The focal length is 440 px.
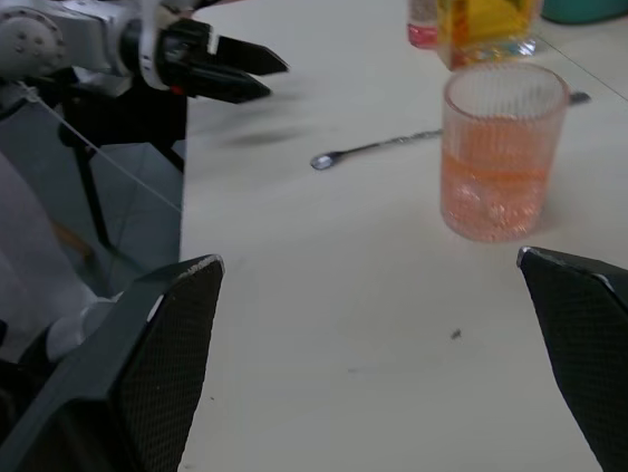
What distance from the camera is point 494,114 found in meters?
0.282

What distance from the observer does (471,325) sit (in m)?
0.254

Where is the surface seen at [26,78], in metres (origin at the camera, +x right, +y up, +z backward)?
(-0.258, 0.141, -0.398)

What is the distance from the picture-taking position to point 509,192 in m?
0.263

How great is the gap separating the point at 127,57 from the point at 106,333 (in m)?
0.396

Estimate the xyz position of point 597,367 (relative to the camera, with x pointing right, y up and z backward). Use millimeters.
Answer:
(50, -23, -74)

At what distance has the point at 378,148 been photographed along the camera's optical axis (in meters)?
0.381

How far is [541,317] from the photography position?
9.6cm

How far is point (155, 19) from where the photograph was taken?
0.371 metres

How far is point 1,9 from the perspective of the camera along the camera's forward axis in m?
0.364

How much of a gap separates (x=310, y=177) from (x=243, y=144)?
0.089 meters

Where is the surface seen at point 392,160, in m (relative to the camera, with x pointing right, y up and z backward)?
(0.066, 0.064, -0.368)

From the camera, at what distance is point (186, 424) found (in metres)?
0.079

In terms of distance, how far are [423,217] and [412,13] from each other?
0.928 ft

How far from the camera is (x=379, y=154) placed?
14.76 inches

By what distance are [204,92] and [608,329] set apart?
1.249 ft

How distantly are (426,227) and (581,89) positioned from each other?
227 mm

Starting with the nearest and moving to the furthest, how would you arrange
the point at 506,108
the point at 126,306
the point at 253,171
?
the point at 126,306 < the point at 506,108 < the point at 253,171

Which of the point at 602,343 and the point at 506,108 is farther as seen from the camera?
the point at 506,108

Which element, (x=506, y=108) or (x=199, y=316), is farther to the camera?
(x=506, y=108)

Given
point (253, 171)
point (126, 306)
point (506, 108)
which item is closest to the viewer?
point (126, 306)

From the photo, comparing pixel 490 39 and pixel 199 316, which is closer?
pixel 199 316
